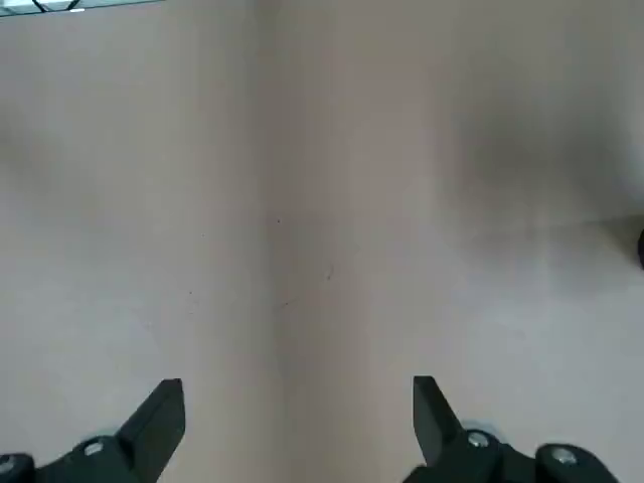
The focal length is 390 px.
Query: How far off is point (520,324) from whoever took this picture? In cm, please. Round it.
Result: Estimated at 53 centimetres.
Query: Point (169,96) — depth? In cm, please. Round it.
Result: Estimated at 52 centimetres.
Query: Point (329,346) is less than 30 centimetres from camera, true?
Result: No.
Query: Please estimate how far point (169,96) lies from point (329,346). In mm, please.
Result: It comes to 401 millimetres.
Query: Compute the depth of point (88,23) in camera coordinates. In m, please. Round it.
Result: Its depth is about 0.51 metres.
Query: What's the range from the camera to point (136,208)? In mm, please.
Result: 527 millimetres or so.
